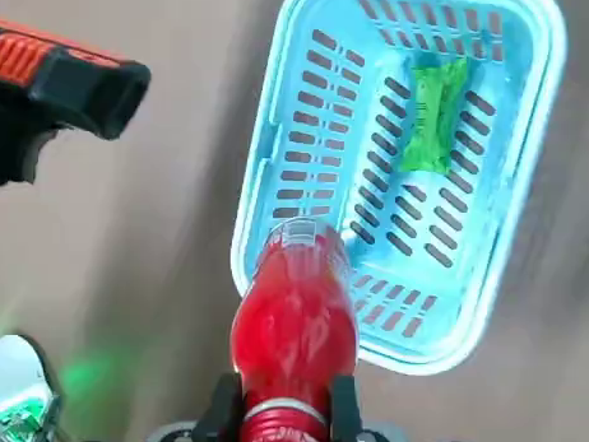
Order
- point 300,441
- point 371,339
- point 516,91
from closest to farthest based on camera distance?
1. point 300,441
2. point 371,339
3. point 516,91

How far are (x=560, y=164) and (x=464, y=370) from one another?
0.25 metres

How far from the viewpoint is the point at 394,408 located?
60.3cm

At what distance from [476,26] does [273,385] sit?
15.45 inches

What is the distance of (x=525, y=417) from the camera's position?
535 millimetres

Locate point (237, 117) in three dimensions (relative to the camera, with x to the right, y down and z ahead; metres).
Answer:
(-0.076, -0.140, 0.673)

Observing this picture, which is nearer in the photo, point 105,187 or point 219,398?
point 219,398

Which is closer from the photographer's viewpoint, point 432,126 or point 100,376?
point 432,126

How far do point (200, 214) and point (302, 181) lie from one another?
0.790 ft

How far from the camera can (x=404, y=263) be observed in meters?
0.58

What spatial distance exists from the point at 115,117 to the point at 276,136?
0.23 metres

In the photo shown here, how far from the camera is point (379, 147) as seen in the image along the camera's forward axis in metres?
0.59

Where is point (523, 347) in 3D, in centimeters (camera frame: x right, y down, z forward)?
(25.3, 13.9, 53.1)

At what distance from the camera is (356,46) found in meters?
0.53

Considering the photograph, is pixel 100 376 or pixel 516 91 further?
pixel 100 376

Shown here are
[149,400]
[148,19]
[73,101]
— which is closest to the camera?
[73,101]

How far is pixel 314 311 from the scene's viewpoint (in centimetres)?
17.4

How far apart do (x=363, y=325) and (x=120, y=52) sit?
0.57m

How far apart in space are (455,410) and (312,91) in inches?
15.74

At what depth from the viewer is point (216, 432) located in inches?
4.61

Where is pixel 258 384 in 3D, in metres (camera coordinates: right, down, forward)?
(-0.011, 0.049, 0.147)

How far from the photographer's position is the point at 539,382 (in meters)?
0.53

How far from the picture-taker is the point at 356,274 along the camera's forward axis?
578mm
